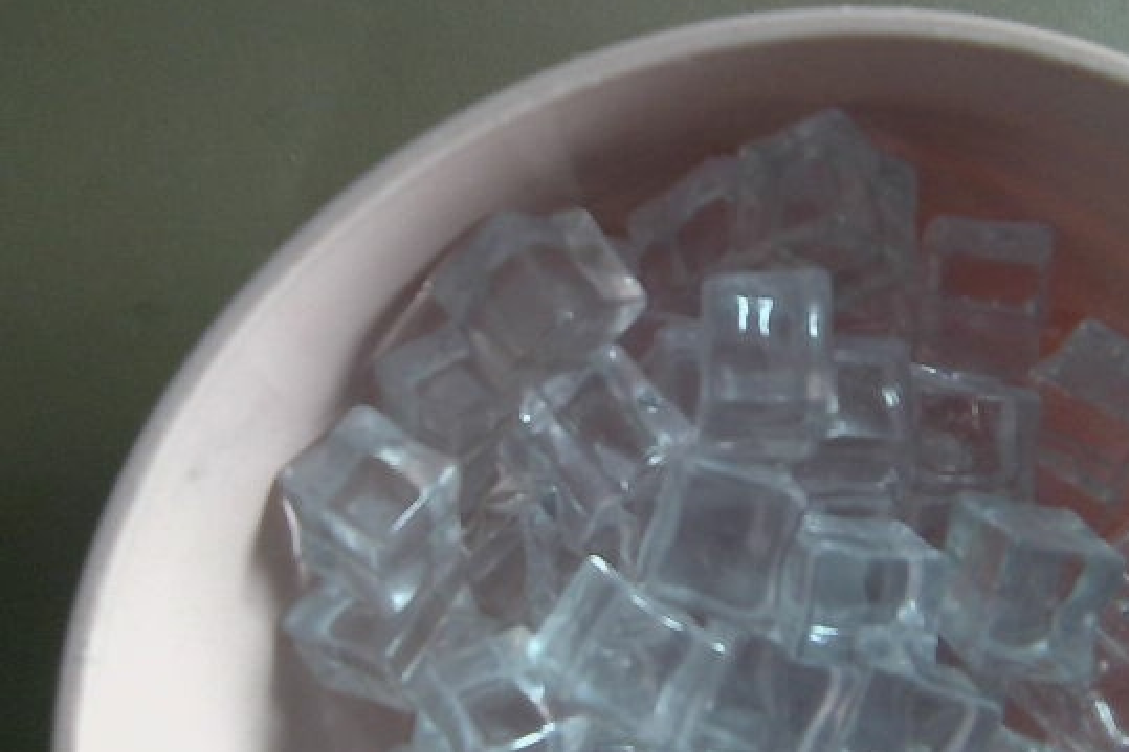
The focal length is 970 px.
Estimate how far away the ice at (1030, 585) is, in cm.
16.0
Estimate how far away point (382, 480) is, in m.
0.159
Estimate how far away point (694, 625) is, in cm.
15.7
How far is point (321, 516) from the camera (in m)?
0.155
